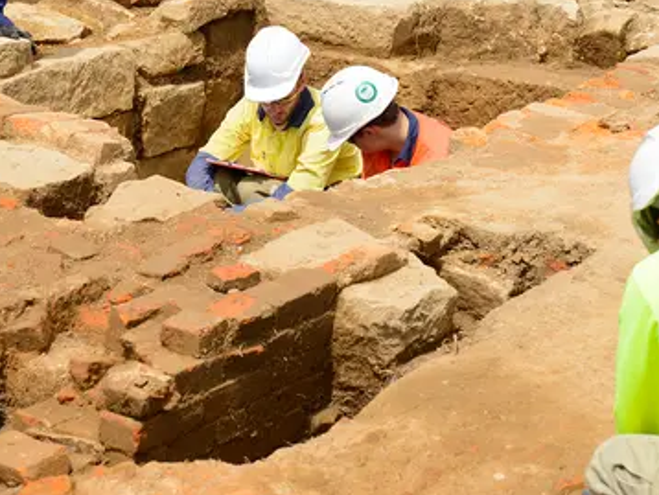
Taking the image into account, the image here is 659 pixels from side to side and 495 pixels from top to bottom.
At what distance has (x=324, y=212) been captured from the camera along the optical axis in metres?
5.35

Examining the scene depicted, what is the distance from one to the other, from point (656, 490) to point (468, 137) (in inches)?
154

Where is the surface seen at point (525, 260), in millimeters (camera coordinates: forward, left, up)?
(5222, -750, -49)

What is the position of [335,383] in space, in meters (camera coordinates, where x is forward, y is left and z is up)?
(4.79, -0.02, -0.48)

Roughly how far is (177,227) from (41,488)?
1559 mm

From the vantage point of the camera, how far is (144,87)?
7595mm

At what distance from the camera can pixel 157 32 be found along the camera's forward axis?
767 cm

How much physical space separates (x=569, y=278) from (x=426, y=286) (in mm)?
548

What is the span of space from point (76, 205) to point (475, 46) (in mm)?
3519

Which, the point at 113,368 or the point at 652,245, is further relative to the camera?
the point at 113,368

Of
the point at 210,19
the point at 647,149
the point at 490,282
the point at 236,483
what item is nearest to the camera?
the point at 647,149

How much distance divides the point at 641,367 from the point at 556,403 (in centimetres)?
124

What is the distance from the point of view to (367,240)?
4909 millimetres

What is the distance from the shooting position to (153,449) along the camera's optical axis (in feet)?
13.4

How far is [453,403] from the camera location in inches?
160

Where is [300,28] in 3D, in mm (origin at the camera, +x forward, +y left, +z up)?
(8162, 171, 1310)

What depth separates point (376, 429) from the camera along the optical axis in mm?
3947

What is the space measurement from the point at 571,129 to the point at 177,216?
220 centimetres

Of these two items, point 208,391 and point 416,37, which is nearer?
point 208,391

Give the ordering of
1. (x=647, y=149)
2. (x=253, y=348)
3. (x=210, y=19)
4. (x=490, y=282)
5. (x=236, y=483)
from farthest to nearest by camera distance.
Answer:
(x=210, y=19) > (x=490, y=282) > (x=253, y=348) > (x=236, y=483) > (x=647, y=149)

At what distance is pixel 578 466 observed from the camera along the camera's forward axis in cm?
371

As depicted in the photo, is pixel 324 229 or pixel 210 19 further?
pixel 210 19

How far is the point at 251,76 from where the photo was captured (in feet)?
20.5
